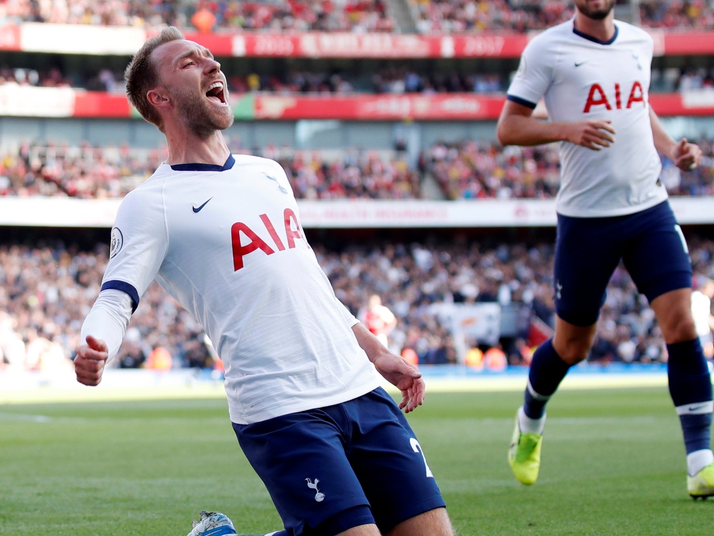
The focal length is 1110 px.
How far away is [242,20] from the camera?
37768 millimetres

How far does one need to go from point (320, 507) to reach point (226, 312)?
0.74 meters

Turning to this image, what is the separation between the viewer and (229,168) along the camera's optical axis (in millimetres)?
3917

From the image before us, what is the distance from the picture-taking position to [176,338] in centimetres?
3138

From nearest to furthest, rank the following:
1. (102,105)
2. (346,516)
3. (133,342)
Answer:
(346,516) → (133,342) → (102,105)

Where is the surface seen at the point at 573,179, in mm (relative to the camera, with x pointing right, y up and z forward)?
(1194, 490, 6112)

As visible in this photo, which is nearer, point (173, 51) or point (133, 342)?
point (173, 51)

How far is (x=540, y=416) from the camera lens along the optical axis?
21.5 feet

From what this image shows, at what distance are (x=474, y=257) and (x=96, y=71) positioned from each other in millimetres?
14393

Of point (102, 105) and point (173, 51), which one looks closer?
point (173, 51)

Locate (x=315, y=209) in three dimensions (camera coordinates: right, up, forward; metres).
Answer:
(-1.33, 1.90, 35.70)

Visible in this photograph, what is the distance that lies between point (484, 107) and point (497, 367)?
1114 centimetres

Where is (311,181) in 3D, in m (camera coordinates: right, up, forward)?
(-1.53, 2.86, 36.79)

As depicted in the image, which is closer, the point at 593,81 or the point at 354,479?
the point at 354,479

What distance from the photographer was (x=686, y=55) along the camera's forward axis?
3884cm

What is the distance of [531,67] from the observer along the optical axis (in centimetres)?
603

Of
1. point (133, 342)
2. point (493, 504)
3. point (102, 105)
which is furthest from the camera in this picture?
point (102, 105)

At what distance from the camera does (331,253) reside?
37463 millimetres

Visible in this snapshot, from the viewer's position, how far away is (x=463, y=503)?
5953 millimetres

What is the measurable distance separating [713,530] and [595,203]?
1.99 metres

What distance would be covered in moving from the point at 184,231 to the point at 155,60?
2.23 ft

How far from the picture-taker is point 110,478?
24.5 ft

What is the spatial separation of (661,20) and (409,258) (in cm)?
1238
